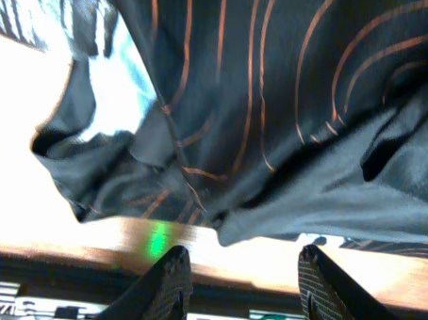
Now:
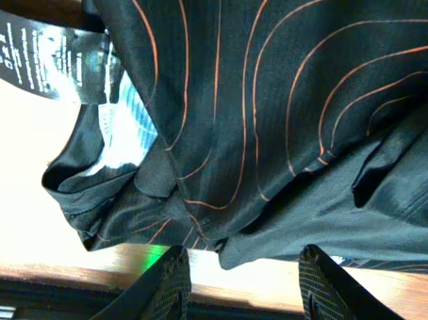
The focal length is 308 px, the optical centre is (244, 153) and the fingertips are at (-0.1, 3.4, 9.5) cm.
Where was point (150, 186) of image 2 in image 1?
[146, 154]
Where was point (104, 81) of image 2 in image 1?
[95, 30]
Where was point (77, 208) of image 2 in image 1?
[68, 176]
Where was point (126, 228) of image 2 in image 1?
[120, 199]
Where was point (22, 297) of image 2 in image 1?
[26, 275]
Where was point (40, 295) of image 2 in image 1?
[43, 272]
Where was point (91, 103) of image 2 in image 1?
[83, 57]
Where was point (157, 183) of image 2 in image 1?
[154, 150]
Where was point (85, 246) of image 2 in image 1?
[77, 217]
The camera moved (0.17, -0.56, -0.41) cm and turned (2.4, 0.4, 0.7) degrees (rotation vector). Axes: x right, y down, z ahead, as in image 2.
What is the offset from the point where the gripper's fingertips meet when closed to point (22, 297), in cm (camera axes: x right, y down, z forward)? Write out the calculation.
Same point in image 1: (26, 275)
Lens distortion: small
Corrected for the turn = (26, 275) rotated by (-2.4, -0.4, -0.7) degrees = (20, 294)
Disparity in y = 294 - 297 = -3 px, too small to triangulate
Depth ≈ 24.5 cm
Right of the camera ≈ -18.0 cm
Down from the camera ≈ 11.7 cm
From the fingertips = (right, down, depth) - fingertips = (-18.0, 11.7, 24.5) - (-0.1, 3.4, 9.5) = (-17.9, 8.3, 15.0) cm
Is that point where the fingertips would close? no
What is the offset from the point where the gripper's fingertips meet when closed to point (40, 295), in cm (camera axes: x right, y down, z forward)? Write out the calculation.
Same point in image 1: (43, 272)
Lens distortion: small
Corrected for the turn = (43, 272) rotated by (-2.4, -0.4, -0.7) degrees = (38, 290)
Disparity in y = 290 - 295 = -5 px, too small to triangulate
Depth ≈ 25.1 cm
Right of the camera ≈ -17.0 cm
Down from the camera ≈ 11.8 cm
From the fingertips = (right, down, depth) - fingertips = (-17.0, 11.8, 25.1) - (-0.1, 3.4, 9.5) = (-16.9, 8.4, 15.6) cm
Is that point where the fingertips would close? no
